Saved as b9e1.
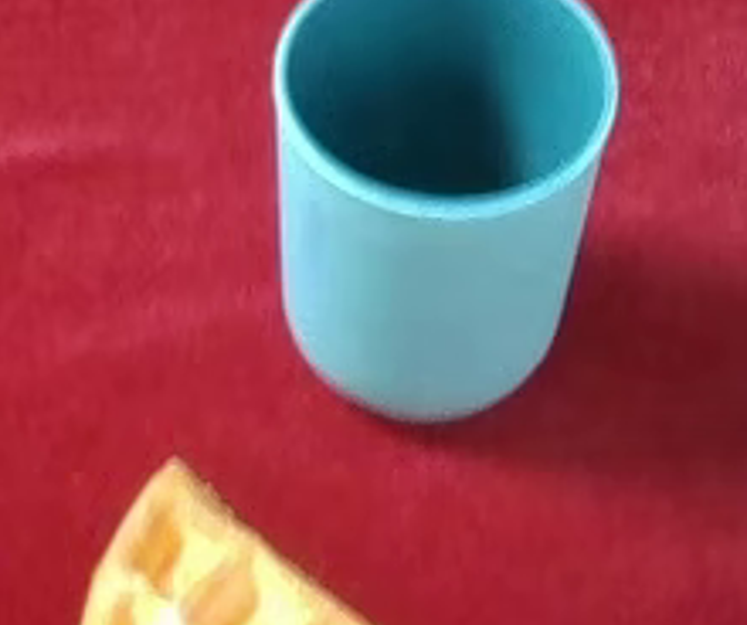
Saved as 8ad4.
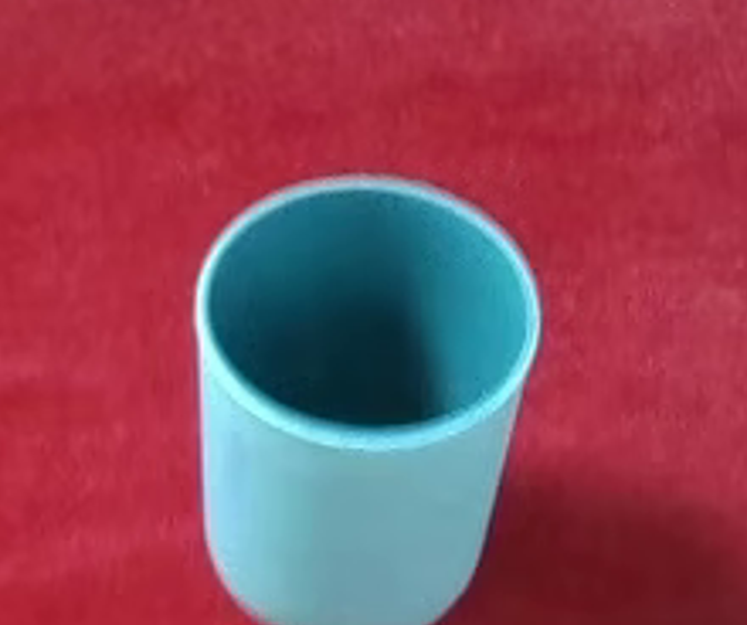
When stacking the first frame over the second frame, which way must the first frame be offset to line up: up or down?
down

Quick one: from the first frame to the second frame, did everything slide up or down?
down

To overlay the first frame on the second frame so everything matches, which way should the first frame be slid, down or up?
down

